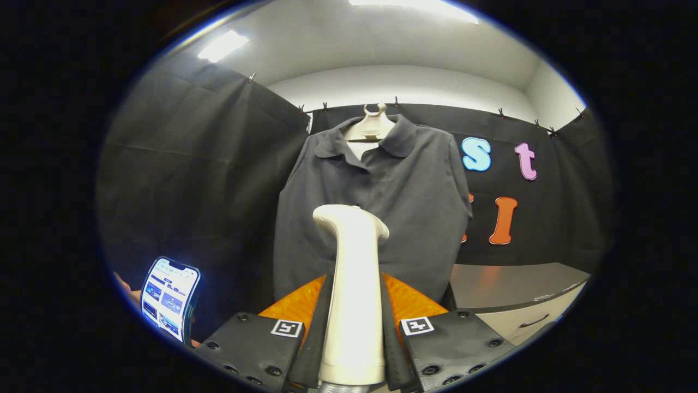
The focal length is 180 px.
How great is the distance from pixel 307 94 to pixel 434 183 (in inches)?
93.40

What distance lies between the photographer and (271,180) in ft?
3.30

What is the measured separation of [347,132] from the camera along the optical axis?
1.535 ft

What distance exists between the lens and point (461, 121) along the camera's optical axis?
98.4 centimetres

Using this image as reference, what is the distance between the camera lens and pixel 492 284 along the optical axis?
30.2cm

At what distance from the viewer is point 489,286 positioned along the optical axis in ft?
0.96

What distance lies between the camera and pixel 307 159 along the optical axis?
46.2 centimetres

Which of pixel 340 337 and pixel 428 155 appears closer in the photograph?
pixel 340 337

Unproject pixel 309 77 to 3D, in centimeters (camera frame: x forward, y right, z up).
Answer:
(195.4, -67.3, 216.0)

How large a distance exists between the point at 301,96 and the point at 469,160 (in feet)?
7.19

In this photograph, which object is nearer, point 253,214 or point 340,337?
point 340,337

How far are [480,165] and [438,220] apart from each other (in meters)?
0.91

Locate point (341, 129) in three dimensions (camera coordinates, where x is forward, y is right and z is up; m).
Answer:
(0.451, -0.036, 0.233)

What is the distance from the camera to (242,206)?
0.78m

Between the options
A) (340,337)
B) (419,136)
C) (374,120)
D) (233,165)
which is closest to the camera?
(340,337)

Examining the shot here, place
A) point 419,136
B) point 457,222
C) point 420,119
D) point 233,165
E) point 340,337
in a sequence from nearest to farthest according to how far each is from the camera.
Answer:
1. point 340,337
2. point 457,222
3. point 419,136
4. point 233,165
5. point 420,119

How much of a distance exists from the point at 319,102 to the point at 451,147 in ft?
6.66

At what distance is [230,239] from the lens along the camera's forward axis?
2.244 ft

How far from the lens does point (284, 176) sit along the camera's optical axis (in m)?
1.14

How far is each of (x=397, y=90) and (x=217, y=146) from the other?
183.6 centimetres

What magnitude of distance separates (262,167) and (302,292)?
3.342ft

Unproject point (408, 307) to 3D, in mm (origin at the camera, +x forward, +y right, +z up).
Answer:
(87, 32, -71)

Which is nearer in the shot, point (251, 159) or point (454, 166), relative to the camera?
point (454, 166)
